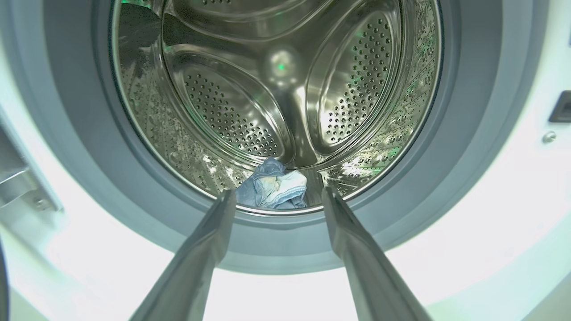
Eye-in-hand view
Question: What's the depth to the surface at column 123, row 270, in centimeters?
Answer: 20.2

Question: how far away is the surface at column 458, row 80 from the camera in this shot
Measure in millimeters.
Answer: 153

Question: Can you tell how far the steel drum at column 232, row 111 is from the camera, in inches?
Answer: 18.3

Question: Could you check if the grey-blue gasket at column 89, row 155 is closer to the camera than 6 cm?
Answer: No.

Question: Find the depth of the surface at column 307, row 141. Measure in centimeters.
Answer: 49.3

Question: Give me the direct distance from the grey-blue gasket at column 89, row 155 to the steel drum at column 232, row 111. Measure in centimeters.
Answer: 33.0

